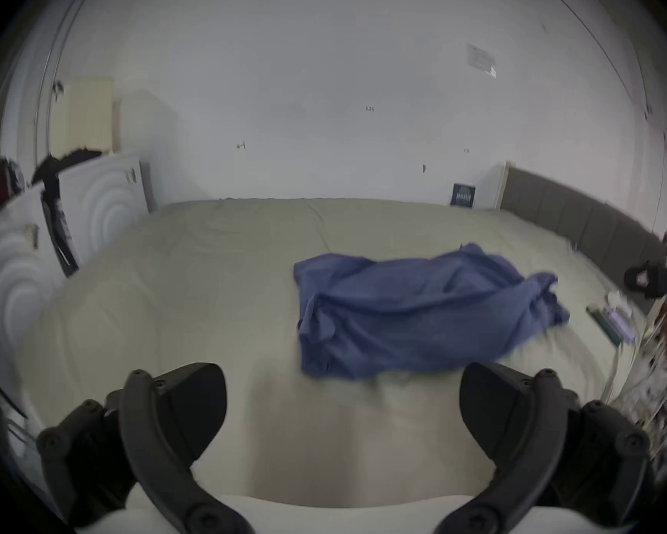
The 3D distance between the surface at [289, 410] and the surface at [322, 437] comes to 5.2 cm.
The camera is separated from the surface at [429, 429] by 19.5 cm.
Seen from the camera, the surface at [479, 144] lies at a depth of 99.0 cm.
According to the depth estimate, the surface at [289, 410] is 22.3 cm from the camera.
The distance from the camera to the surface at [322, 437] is 19.6 cm.
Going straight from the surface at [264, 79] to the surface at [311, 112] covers 31.1 cm.
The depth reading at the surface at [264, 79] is 77.0 cm.
